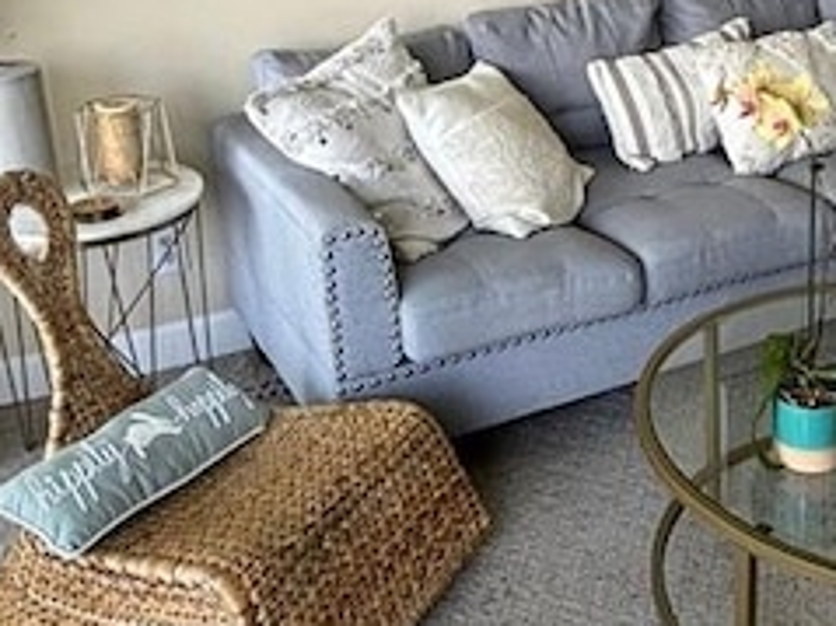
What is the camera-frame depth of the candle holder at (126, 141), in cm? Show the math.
Edge pixels: (126, 96), (126, 200)
Real size across the line of sight ≈ 21.5 cm
Size in pixels = 200 - 96 = 104 px
Focal length ≈ 1250 px
Depth = focal length * real size / size in pixels = 1250 * 21.5 / 104 = 258.4 cm
